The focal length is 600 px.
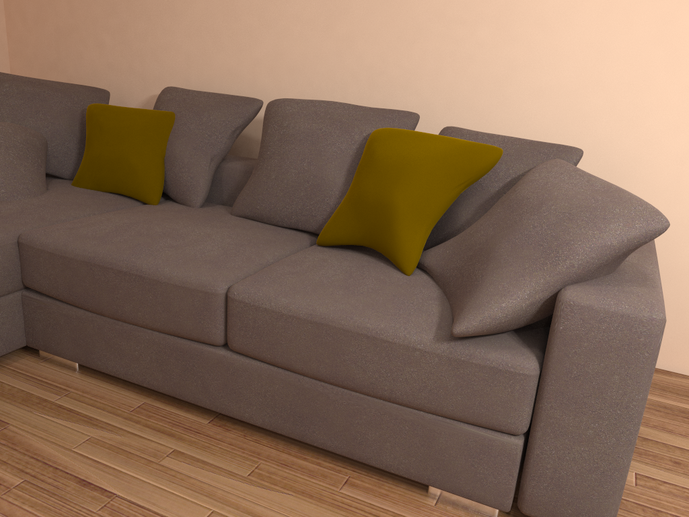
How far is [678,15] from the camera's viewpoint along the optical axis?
248cm

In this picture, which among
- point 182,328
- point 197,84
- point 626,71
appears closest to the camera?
point 182,328

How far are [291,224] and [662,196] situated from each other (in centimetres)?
166

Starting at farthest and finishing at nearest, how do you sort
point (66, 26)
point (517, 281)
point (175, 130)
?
point (66, 26) → point (175, 130) → point (517, 281)

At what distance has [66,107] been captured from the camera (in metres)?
3.27

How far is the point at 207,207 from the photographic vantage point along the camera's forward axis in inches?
117

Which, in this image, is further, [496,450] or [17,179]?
[17,179]

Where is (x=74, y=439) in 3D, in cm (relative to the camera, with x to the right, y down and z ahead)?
(-92, 61, 203)

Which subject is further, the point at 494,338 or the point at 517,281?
the point at 494,338

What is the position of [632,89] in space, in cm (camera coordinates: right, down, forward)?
(126, -74, 261)

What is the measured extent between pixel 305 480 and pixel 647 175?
199cm

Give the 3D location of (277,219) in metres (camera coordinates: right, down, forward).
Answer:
(-0.30, -0.17, 2.67)

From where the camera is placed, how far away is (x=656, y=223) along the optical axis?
153cm

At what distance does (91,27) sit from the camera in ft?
12.4

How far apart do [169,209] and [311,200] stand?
745 mm

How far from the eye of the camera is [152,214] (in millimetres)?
2702

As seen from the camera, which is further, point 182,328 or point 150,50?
point 150,50

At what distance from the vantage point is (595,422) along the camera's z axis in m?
1.58

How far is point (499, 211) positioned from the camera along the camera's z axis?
1927mm

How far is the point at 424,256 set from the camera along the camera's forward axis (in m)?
2.14

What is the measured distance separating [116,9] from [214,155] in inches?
55.8

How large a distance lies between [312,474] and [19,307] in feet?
4.67

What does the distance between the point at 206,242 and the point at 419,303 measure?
91 centimetres
